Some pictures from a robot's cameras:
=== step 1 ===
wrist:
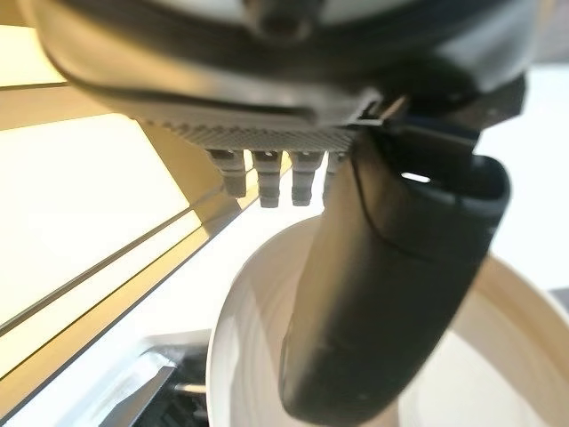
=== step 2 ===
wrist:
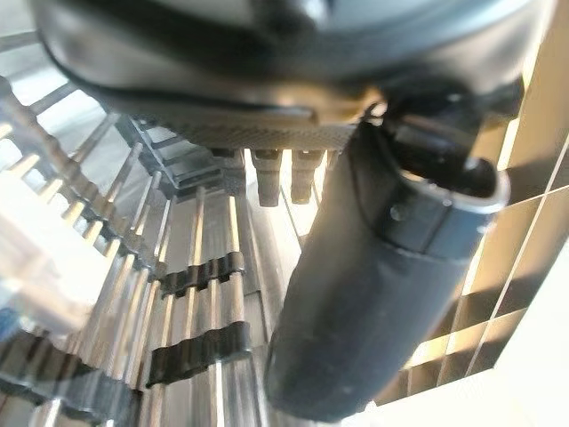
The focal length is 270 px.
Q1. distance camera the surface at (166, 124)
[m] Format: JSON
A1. {"value_m": 0.07}

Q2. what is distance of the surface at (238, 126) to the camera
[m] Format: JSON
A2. {"value_m": 0.06}

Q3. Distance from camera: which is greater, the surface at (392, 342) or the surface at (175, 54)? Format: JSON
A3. {"value": "surface at (392, 342)"}

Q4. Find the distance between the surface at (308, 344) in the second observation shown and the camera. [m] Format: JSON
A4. {"value_m": 0.08}

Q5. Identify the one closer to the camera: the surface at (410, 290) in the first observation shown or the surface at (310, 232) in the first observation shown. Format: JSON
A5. {"value": "surface at (410, 290) in the first observation shown"}

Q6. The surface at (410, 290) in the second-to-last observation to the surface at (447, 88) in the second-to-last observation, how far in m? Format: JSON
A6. {"value_m": 0.04}

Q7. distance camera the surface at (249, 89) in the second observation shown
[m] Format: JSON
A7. {"value_m": 0.05}

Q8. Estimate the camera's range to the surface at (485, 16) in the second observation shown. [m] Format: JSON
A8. {"value_m": 0.04}

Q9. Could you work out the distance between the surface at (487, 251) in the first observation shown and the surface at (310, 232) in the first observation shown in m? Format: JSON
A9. {"value_m": 0.12}

